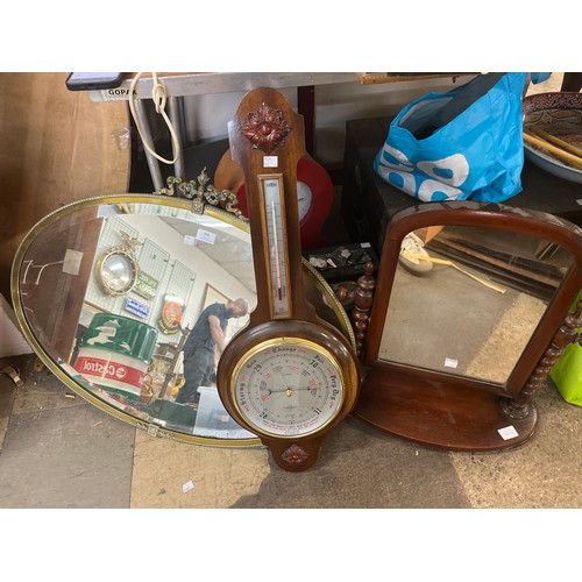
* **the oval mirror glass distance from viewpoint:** 1.79 m
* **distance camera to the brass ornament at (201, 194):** 1.61 m
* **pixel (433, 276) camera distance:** 1.65 m
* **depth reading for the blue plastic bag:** 1.72 m
